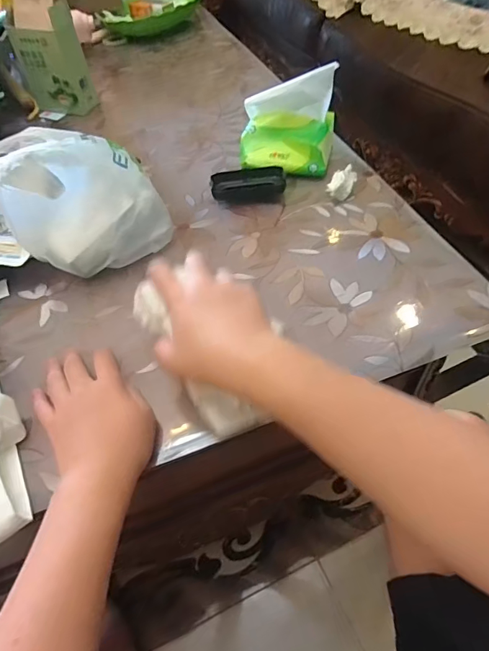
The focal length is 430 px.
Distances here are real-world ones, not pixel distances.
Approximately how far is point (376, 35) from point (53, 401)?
129.4 cm

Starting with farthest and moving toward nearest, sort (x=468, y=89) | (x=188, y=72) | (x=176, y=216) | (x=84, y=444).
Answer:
(x=468, y=89) → (x=188, y=72) → (x=176, y=216) → (x=84, y=444)

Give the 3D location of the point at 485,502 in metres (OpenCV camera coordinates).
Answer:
(0.161, 0.119, 0.288)

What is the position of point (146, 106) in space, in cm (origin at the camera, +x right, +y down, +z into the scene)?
(-20.1, -44.8, 88.1)

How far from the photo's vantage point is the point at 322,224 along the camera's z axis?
1.972 ft

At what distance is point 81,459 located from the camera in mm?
370

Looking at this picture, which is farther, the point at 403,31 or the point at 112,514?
the point at 403,31

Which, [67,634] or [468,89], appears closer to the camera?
[67,634]

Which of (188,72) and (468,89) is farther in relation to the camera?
(468,89)

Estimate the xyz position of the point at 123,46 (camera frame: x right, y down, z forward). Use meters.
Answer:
(-0.321, -0.737, 1.138)

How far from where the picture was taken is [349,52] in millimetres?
1251

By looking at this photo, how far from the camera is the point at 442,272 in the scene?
0.518m

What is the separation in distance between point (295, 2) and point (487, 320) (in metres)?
1.491

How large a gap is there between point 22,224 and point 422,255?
0.478 meters

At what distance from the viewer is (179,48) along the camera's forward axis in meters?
1.017

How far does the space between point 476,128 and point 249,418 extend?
2.950 ft

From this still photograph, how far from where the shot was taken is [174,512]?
66.9cm

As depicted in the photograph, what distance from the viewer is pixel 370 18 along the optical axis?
48.52 inches

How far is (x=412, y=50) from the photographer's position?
1.137 metres

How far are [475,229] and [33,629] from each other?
3.869 feet

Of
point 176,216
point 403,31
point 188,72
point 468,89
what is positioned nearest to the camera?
point 176,216

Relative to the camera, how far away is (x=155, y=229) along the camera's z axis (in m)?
0.581

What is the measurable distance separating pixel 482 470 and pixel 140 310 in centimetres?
33.2
